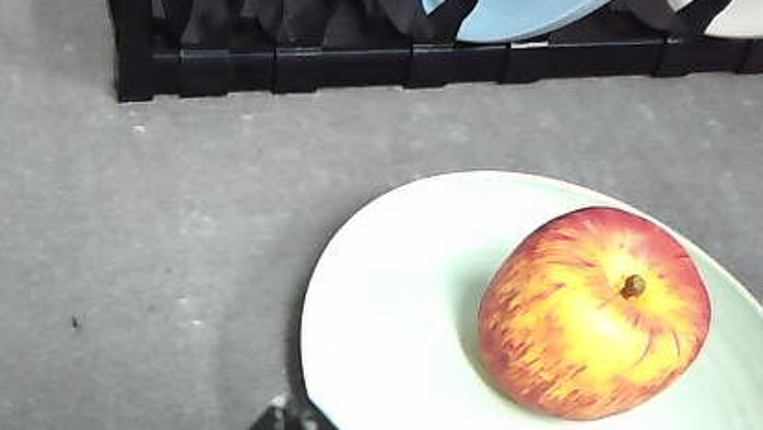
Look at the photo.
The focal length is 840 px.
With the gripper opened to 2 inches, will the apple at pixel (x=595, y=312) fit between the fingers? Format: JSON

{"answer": false}

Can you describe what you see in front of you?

A red and yellow apple sits on a pale plate in the lower right, resting on a grey surface. Along the top edge is a black rack holding a light blue dish and a whitish one. A small dark piece, possibly part of my gripper, shows at the bottom edge.

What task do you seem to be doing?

I seem to be placing an apple on a plate or picking it up from there.

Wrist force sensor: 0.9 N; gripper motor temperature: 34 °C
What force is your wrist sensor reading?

0.9 N

